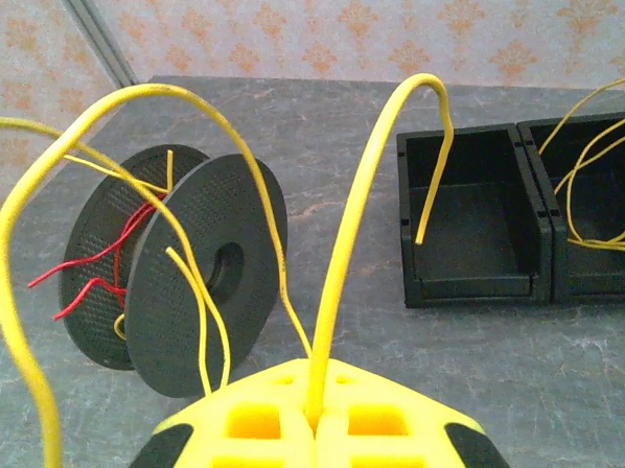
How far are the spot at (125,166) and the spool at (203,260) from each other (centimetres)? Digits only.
8.9
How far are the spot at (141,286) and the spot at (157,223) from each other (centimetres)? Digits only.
4.1
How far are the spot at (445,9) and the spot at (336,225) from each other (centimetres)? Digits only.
32.5
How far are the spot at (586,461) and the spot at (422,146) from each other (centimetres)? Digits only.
30.4
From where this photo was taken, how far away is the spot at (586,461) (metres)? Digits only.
0.294
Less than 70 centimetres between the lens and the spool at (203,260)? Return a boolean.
true
